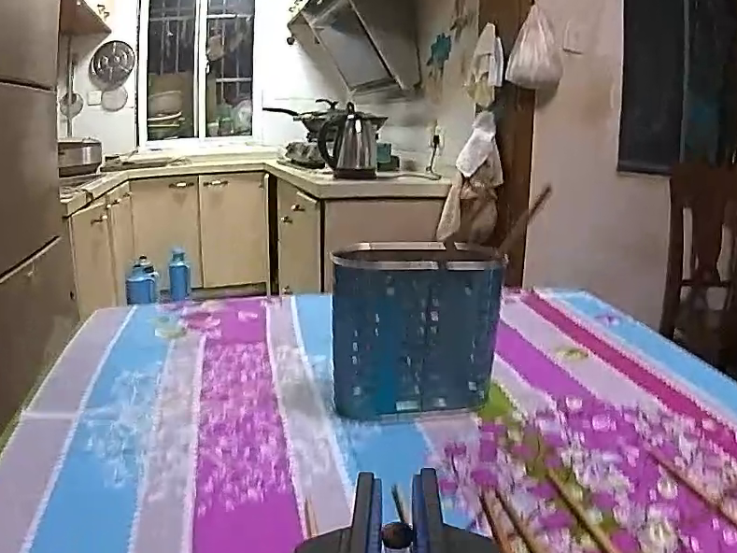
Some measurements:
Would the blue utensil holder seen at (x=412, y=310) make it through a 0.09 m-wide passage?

no

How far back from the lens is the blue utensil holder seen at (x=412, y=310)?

roughly 47.6 cm

